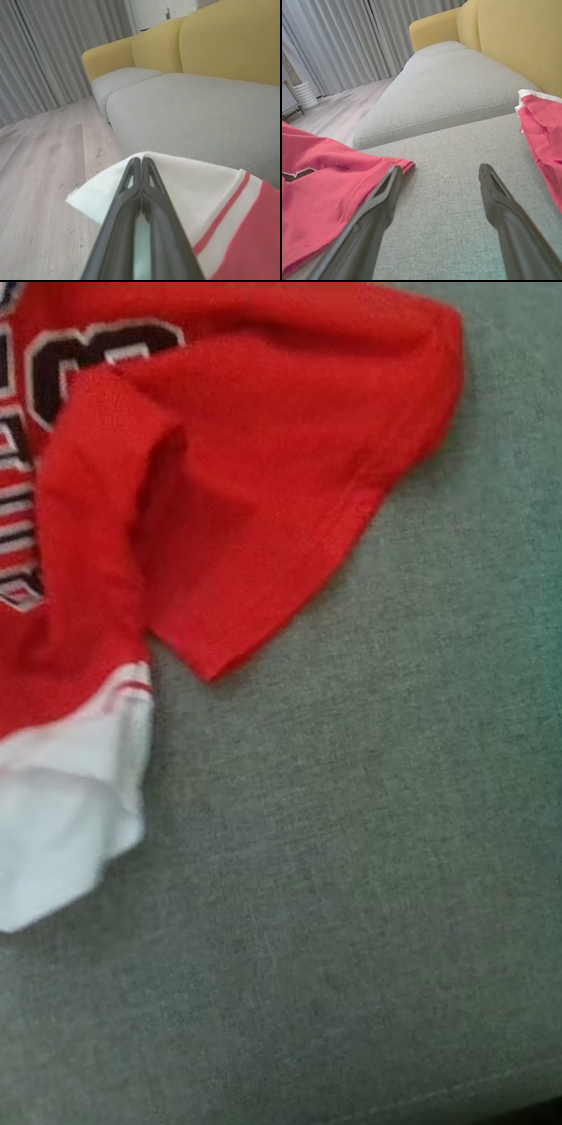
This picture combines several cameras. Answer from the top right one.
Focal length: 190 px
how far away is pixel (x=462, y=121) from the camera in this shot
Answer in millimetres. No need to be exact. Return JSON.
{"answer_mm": 478}

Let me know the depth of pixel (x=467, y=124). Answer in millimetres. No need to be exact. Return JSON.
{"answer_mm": 354}

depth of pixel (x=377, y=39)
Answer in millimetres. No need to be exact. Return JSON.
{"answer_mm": 3321}

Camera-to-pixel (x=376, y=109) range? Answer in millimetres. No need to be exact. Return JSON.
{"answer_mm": 643}

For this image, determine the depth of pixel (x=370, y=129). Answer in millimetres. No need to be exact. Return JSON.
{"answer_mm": 546}

